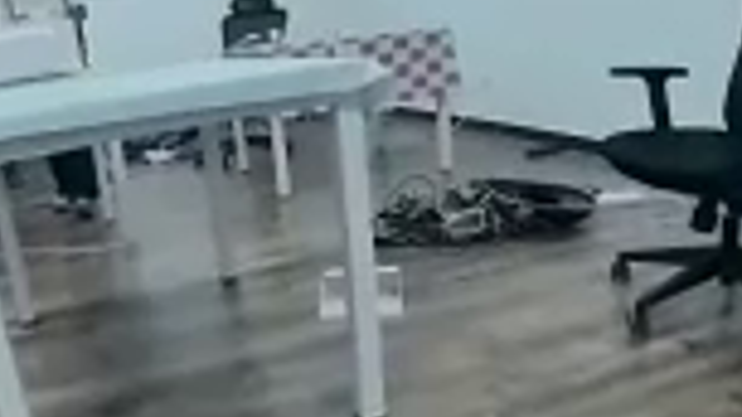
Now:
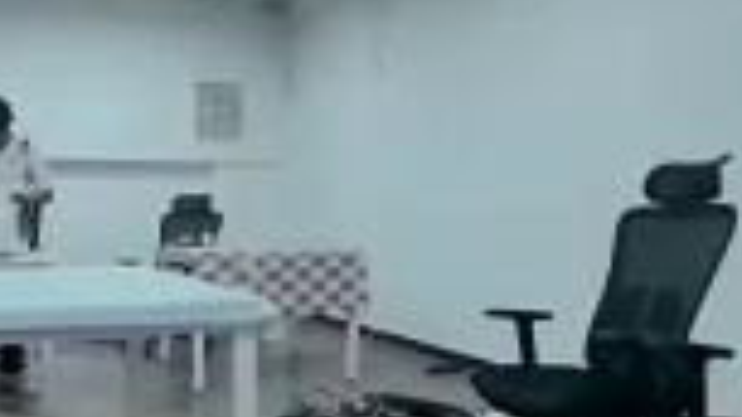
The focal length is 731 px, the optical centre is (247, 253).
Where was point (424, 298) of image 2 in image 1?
[518, 76]
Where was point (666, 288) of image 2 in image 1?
out of view
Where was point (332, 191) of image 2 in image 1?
out of view
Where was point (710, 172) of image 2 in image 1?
out of view
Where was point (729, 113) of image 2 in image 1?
out of view
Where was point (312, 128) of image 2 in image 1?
out of view
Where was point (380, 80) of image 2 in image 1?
out of view
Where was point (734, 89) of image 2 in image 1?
out of view
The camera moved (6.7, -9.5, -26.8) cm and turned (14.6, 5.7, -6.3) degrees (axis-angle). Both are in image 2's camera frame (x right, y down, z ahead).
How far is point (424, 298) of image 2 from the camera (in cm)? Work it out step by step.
In image 1: (518, 76)
Lens distortion: too large to triangulate
Depth ≈ 488.3 cm
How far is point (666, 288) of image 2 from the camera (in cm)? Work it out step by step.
In image 1: out of view, so can't triangulate
Depth ≈ 206.6 cm
